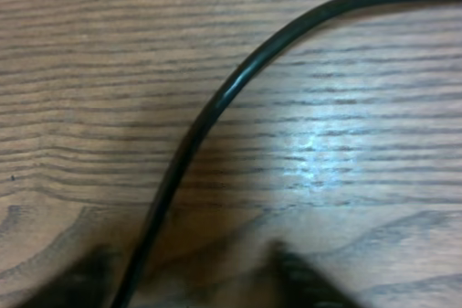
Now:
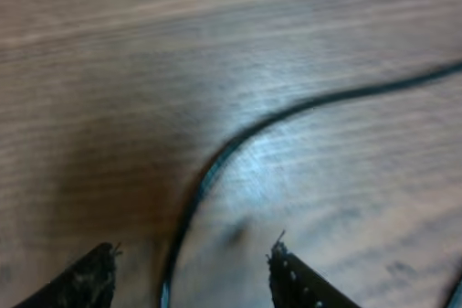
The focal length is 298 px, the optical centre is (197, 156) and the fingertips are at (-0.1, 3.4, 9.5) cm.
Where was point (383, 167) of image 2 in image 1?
out of view
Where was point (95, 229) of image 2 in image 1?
[111, 185]
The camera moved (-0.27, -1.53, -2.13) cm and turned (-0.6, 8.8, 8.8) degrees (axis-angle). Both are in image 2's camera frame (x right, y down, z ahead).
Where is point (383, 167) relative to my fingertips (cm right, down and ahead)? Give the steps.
Same point in image 1: out of view, so can't triangulate
Depth: about 12.4 cm
Right of the camera = (x - centre x) * depth / focal length = (383 - 197) * 12.4 / 298 = 7.7 cm
Down from the camera = (y - centre y) * depth / focal length = (167 - 156) * 12.4 / 298 = 0.5 cm
From the fingertips = (right, down, depth) - fingertips = (7.7, 0.5, 12.4) - (-0.1, 3.4, 9.5) = (7.8, -2.9, 2.9) cm
Would closing now pinch that exact spot? no
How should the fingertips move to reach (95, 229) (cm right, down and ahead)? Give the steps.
Same point in image 1: (111, 185)
Lens distortion: small
Corrected for the turn = (111, 185) rotated by (0.6, -8.8, -8.8) degrees = (65, 201)
Shift in x = 65 - 95 = -30 px
Pixels from centre = 65 - 197 = -132 px
Depth = (focal length * move right - pixels from centre * move ahead) / shift = (298 * (-0.27) - (-132) * (-2.13)) / (-30) = (-80.46 - 281.16) / (-30) = -361.62 / (-30) = 12.1 cm
Right of the camera = (x - centre x) * depth / focal length = (95 - 197) * 12.1 / 298 = -4.1 cm
Down from the camera = (y - centre y) * depth / focal length = (229 - 156) * 12.1 / 298 = 3.0 cm
From the fingertips = (right, down, depth) - fingertips = (-4.1, 3.0, 12.1) - (-0.1, 3.4, 9.5) = (-4.0, -0.4, 2.6) cm
Would closing now pinch that exact spot? no
